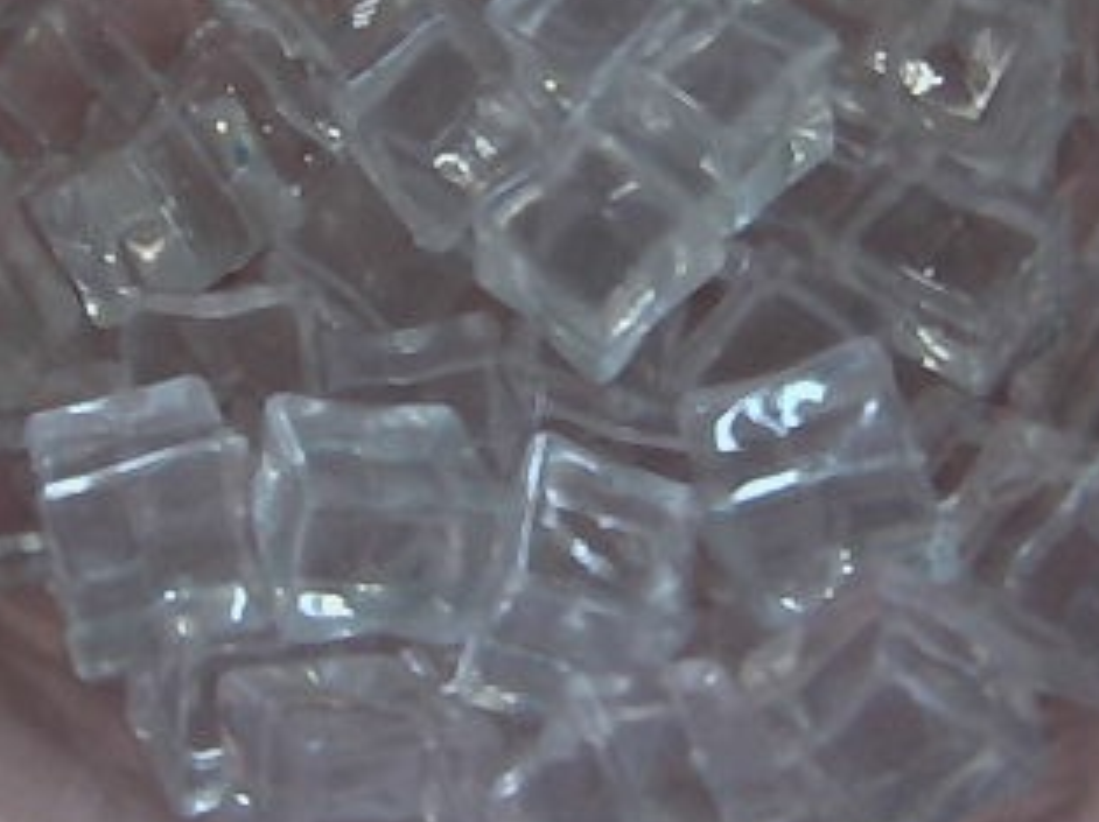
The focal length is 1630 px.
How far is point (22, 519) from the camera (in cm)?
19.2
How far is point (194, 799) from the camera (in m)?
0.174
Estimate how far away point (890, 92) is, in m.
0.209
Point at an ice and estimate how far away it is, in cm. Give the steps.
Location: (596, 578)
Edges: (559, 693), (631, 466)
Size in pixels = √((631 − 559)² + (693 − 466)²) = 238 px
Physical size ≈ 2.7 cm
Depth = focal length × physical size / size in pixels = 1630 × 2.7 / 238 = 18.5 cm
